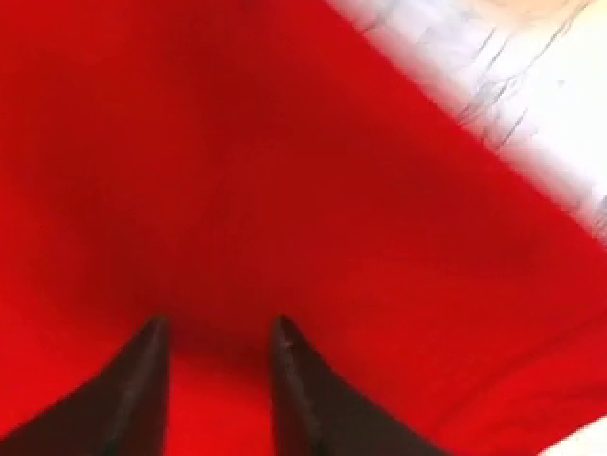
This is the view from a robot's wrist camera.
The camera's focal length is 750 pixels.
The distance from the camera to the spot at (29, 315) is 15.5 cm.
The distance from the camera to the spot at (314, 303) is 15.8 cm.
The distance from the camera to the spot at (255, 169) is 14.0 cm.
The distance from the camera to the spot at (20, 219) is 14.2 cm.
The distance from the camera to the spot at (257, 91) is 13.2 cm.
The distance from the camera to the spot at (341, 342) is 16.3 cm.
